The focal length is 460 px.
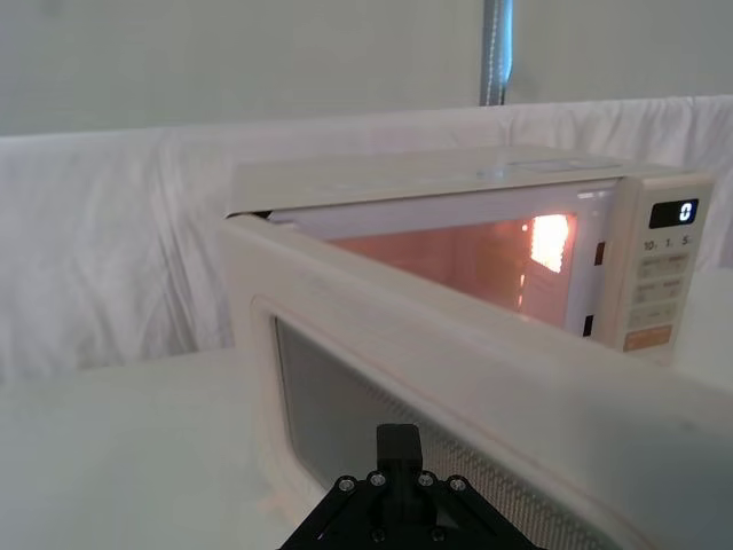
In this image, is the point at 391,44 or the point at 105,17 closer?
the point at 105,17

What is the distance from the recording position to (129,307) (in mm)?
670

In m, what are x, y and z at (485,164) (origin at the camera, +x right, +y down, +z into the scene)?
(0.124, -0.120, 0.487)

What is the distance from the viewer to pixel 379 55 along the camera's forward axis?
2.862 ft

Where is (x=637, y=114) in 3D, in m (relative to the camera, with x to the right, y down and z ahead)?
(0.465, -0.282, 0.782)

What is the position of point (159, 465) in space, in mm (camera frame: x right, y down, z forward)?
(-210, 190, 449)

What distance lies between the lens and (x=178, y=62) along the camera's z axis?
0.790 meters

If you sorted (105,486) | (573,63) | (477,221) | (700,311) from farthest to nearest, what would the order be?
(573,63) > (700,311) > (105,486) > (477,221)

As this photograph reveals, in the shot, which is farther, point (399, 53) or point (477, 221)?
point (399, 53)

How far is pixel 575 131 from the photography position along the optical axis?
0.759m

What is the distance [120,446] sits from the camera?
0.477 m

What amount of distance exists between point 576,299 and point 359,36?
0.674m

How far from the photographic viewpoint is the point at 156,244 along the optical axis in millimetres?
650

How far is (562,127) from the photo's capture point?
75.0cm

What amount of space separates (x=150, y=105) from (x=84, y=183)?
0.264m

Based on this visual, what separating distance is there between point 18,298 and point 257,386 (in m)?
0.497

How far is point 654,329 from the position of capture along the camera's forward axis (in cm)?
45.7

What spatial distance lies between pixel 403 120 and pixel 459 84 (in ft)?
1.042

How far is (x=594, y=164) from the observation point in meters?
0.463

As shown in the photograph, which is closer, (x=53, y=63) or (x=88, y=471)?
(x=88, y=471)

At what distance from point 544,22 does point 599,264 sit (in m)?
0.723

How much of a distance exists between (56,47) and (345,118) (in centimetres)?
49.0

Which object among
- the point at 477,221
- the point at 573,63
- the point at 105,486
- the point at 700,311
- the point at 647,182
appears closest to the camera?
the point at 477,221
